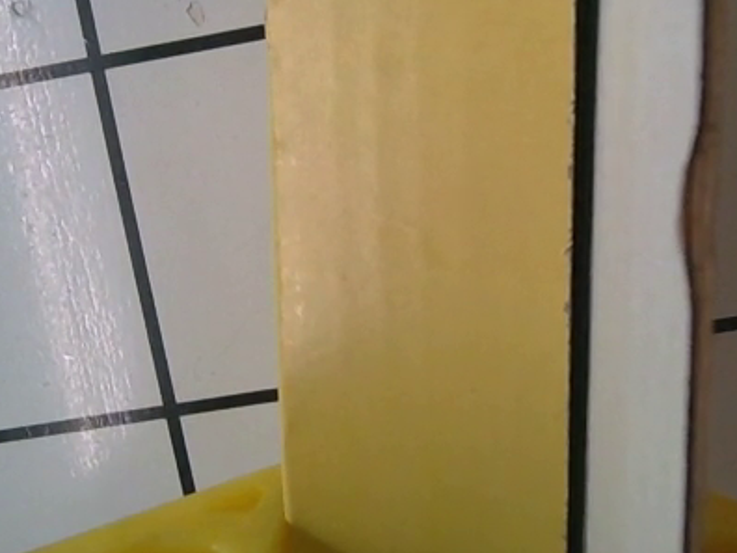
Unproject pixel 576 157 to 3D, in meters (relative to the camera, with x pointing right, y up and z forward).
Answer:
(0.018, 0.010, 0.061)

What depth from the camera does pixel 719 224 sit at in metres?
0.193

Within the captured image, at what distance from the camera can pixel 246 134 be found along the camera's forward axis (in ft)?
0.659

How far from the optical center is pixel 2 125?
8.16 inches

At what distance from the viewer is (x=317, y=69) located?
66 mm

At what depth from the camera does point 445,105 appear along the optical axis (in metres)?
0.064

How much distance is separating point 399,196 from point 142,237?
0.158 m

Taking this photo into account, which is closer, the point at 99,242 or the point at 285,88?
the point at 285,88

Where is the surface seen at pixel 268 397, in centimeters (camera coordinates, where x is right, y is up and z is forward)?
(-2.8, -3.4, 21.5)

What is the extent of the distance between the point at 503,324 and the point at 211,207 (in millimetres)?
153

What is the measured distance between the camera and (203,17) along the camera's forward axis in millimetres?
196

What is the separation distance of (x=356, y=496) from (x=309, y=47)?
4.2cm

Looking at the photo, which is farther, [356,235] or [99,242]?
[99,242]

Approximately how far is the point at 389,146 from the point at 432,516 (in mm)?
35

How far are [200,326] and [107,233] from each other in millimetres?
37

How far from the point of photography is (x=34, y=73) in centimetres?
20.3

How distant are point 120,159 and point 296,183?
0.153 metres

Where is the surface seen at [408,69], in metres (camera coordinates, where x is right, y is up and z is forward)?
(0.004, 0.018, 0.064)

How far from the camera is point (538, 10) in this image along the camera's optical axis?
0.197ft

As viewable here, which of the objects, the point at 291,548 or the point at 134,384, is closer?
the point at 291,548

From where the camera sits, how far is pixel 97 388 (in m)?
0.220
